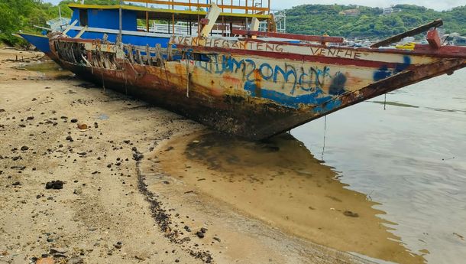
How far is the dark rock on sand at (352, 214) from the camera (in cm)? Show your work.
Endpoints: (343, 212), (359, 215)
Actual size ≈ 23.4 cm
Apparent size = sqrt((359 - 343)^2 + (215 - 212)^2) = 16 px
Focal length ≈ 360 px
Depth = focal length * actual size / apparent size = 360 * 23.4 / 16 = 526.5 cm
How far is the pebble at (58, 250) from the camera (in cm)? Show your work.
Endpoints: (50, 250), (66, 251)
Actual size ≈ 15.7 cm
Apparent size = sqrt((66 - 50)^2 + (251 - 250)^2) = 16 px
Depth = focal length * actual size / apparent size = 360 * 15.7 / 16 = 353.2 cm
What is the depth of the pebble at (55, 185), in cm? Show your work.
Endpoints: (45, 184), (63, 185)
Actual size ≈ 23.9 cm
Apparent size = sqrt((63 - 45)^2 + (185 - 184)^2) = 18 px
Depth = focal length * actual size / apparent size = 360 * 23.9 / 18 = 478.0 cm
